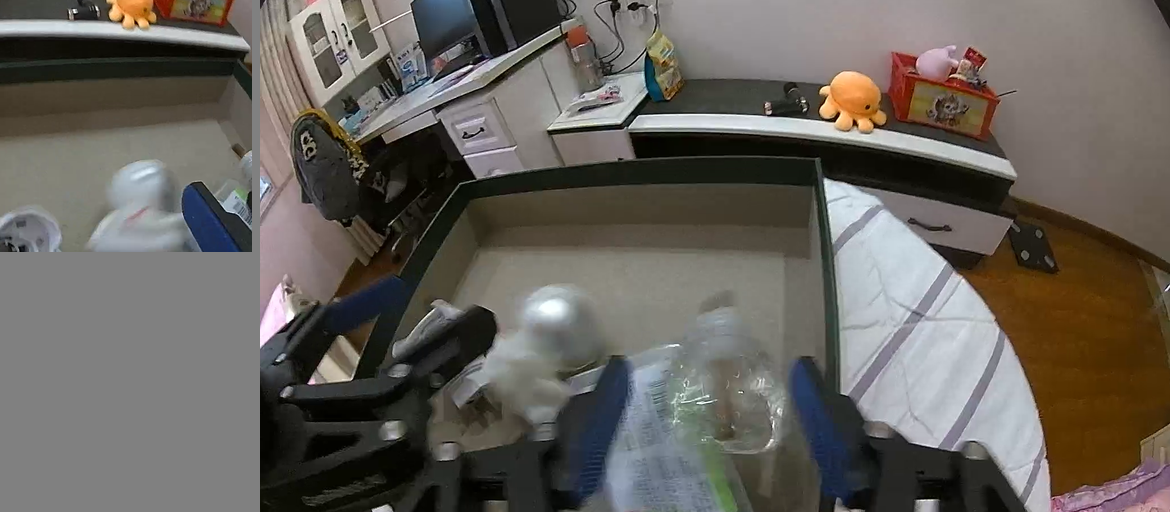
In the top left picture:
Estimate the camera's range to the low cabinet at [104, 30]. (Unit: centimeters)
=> ~93.1 cm
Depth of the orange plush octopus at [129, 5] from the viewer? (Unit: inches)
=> ~37.2 in
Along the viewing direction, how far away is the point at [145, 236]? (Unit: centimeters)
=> ~13.7 cm
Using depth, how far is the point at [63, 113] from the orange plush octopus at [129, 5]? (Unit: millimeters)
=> ~835 mm
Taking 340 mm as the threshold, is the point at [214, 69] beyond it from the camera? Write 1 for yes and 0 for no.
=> 0
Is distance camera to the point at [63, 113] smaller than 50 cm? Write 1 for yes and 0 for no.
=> 1
